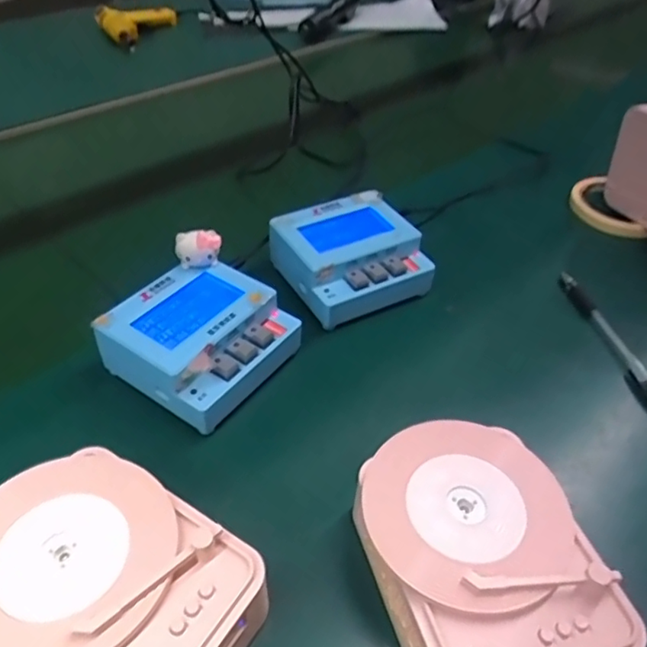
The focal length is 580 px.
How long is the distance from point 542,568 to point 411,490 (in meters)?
0.068

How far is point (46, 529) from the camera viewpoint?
0.891 feet

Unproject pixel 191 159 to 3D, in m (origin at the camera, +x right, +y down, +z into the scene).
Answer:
(-0.153, -0.191, 0.677)

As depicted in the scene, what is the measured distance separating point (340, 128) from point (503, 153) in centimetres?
21.7

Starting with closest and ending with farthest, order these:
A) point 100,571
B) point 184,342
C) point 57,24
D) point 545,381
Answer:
point 100,571
point 184,342
point 545,381
point 57,24

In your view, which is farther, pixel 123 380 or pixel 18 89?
pixel 18 89

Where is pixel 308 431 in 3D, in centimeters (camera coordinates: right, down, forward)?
(-1.1, 8.0, 43.1)

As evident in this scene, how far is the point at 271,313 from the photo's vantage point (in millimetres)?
414

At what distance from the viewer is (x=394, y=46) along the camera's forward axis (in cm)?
116.7

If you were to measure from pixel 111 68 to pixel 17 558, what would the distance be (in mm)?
1001

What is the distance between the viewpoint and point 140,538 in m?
0.272

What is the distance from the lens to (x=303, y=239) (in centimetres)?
45.4

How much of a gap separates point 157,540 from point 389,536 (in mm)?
109

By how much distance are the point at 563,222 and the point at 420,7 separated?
753 millimetres

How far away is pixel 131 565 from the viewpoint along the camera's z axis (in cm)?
26.4

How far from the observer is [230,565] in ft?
0.883

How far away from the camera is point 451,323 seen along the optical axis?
463 mm

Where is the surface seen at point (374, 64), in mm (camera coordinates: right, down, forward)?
(97, -496, 1115)

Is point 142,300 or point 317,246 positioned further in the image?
point 317,246

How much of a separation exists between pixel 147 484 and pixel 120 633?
0.069 meters

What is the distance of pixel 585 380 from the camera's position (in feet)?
1.415

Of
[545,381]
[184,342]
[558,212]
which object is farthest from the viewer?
[558,212]

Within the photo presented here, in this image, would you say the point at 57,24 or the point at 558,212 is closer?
the point at 558,212
